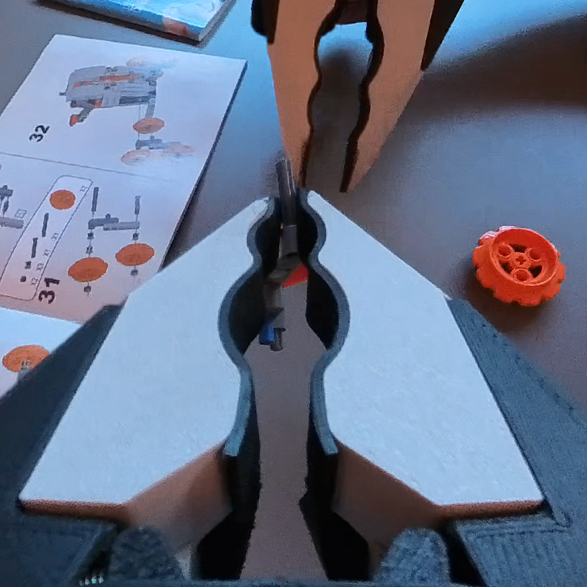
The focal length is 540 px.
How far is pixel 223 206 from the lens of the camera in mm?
270

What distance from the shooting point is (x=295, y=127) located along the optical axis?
24.1 cm

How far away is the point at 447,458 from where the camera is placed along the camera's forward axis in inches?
2.81

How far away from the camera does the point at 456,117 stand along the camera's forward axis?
29.6cm

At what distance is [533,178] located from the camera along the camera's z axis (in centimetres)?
27.6

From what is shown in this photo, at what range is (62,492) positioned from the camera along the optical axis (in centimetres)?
6.8

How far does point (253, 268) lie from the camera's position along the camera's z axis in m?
0.10

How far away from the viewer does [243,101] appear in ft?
0.99

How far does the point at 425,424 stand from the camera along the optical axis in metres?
0.07
